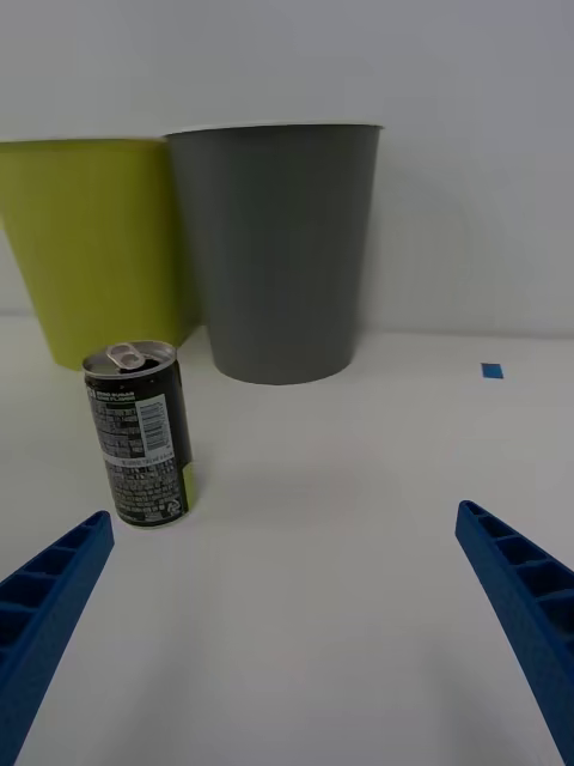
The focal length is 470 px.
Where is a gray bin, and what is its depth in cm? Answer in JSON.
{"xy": [278, 241], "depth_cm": 40.0}
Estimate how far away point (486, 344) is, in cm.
54.8
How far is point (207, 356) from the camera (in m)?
0.545
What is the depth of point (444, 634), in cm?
21.5
